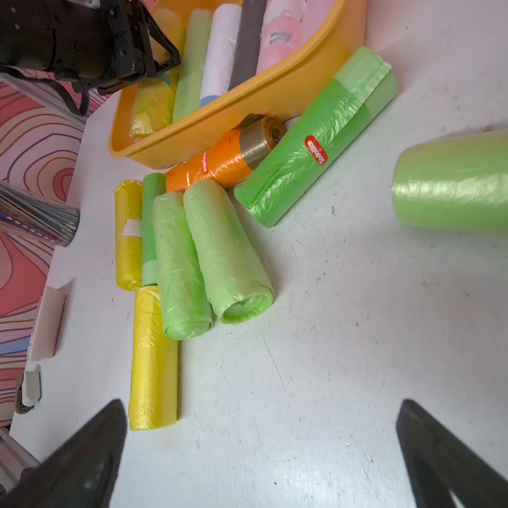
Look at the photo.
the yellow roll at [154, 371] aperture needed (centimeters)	4.5
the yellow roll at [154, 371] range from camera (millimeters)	286
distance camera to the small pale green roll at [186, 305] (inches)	10.6
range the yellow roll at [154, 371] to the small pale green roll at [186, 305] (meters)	0.075
